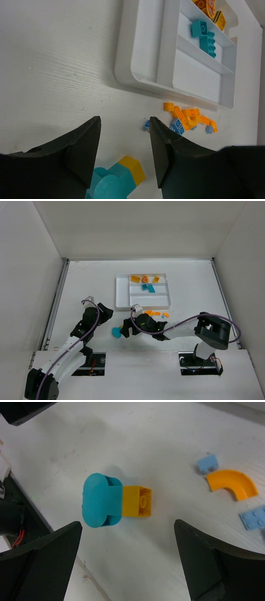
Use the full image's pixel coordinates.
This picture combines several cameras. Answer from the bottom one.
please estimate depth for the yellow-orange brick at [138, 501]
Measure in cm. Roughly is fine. About 16 cm
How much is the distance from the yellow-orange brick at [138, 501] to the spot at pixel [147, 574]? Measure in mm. About 87 mm
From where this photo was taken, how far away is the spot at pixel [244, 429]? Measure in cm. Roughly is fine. About 15 cm
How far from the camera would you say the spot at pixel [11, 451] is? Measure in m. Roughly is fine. About 0.35 m
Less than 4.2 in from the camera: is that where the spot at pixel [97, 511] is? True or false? False
